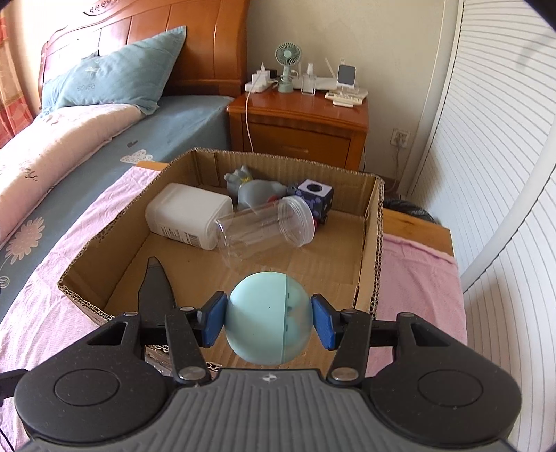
From the camera, how far is the pale blue-green round plastic ball at pixel (267, 317) in m?
0.121
depth check: the spot at pixel (171, 277) beyond the spot at pixel (258, 348)?
Yep
Find the depth of the spot at pixel (99, 74). In m, please.
0.764
Need the farther of the spot at pixel (186, 300) and the spot at pixel (381, 170) from the camera.
spot at pixel (381, 170)
How distant is the spot at pixel (381, 170) from the pale blue-green round plastic ball at pixel (267, 317) in m?
1.293
what depth is the spot at pixel (250, 441) at
In m, please.
0.035
The spot at pixel (434, 57) is how far from the camera in m?
0.718
Let me check the distance from the spot at pixel (434, 57) to the spot at pixel (258, 348). In m, please.
1.234
